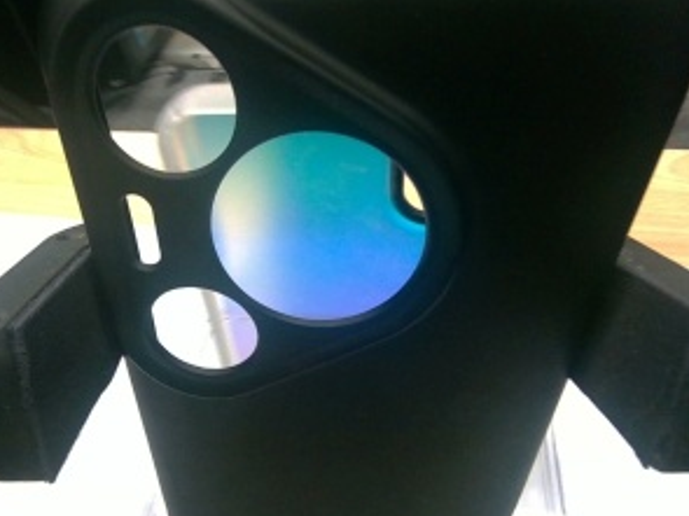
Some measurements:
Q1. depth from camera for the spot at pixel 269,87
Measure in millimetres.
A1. 66 mm

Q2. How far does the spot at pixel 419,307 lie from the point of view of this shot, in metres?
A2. 0.082 m

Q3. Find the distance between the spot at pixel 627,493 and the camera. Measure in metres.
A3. 0.180 m

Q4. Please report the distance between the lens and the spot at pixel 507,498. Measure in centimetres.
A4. 10.5 cm

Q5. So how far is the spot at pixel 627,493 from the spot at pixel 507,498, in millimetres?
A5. 102 mm

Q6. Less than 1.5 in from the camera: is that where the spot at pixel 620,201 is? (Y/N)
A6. N

